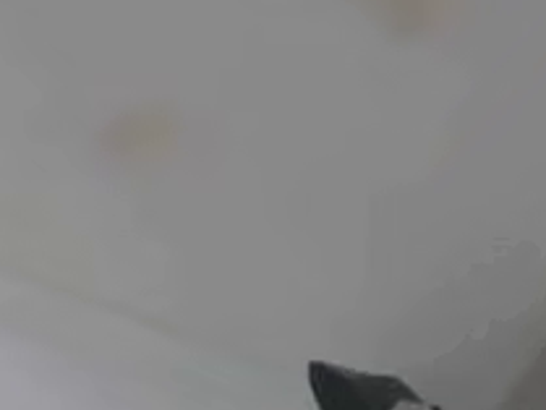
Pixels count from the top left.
Could you estimate how far the point at (228, 194) is from the camera (meters)?
Relative to the camera, the point at (228, 194) sits at a depth of 0.698 metres.
Given 0.29 metres, is the point at (168, 74) nearer the camera than that?
no
Judge whether the point at (30, 92) lies more than 1.3 metres away from the camera.
no
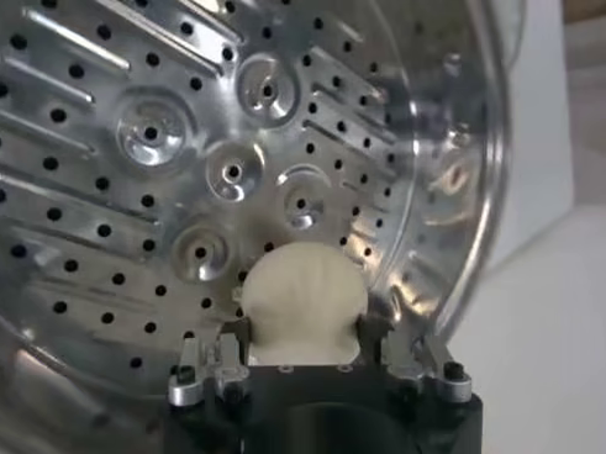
Could you estimate how far the bun at (303, 299) is from the camera (meters)?
Relative to the camera, the bun at (303, 299) sits at a depth of 0.232 metres.
Given 0.1 metres, is the perforated floor at (149, 186) nearer the camera than that?
no
Judge whether the point at (507, 168) lies more than 0.5 metres away from the camera.
no
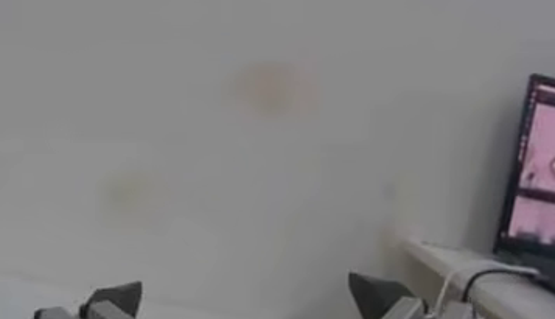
Could you estimate how far the point at (38, 28) is from the camera (meters)?
Relative to the camera, the point at (38, 28) sits at a depth of 0.623 metres.
Given 0.5 metres, is the point at (479, 167) nearer the camera than that?
no
Judge whether the point at (193, 187) lies more than 0.35 metres away from the camera.
yes
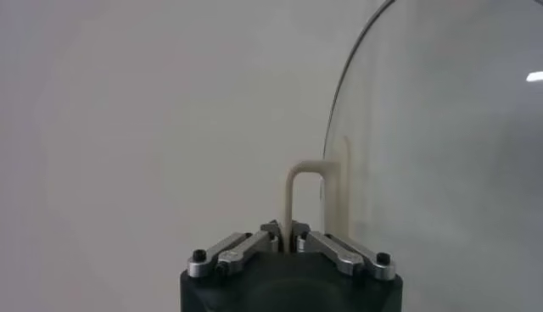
Could you estimate how far the point at (128, 117) is from the camera (meters)?
Relative to the camera, the point at (128, 117) sits at a depth of 0.521 metres.
Given 0.3 metres, is the point at (260, 158) nearer the camera than that?
no
Judge whether the point at (380, 26) lies more than 0.23 metres away from the camera.
yes
